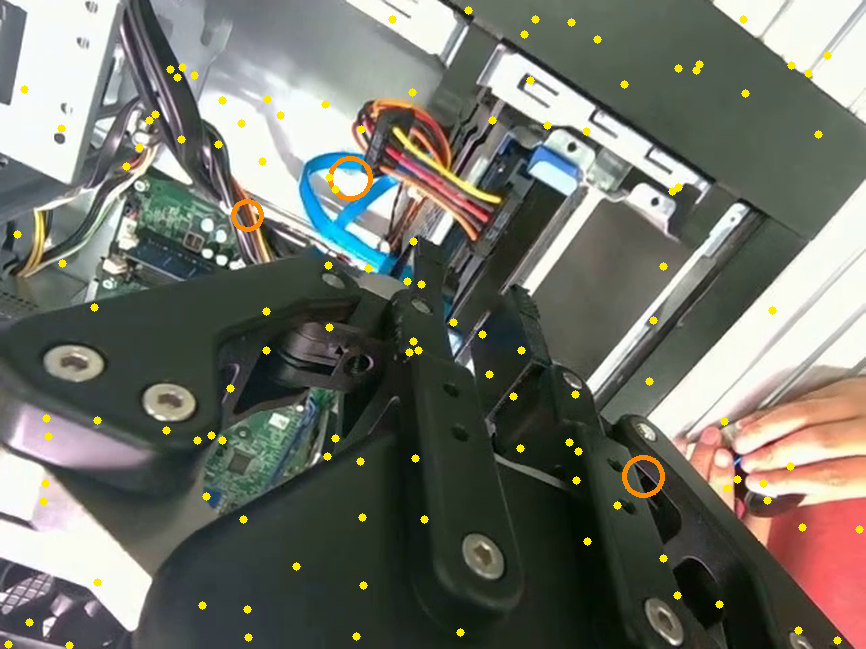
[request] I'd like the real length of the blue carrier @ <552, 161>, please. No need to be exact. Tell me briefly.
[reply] End to end, the blue carrier @ <552, 161> spans about 0.02 metres.
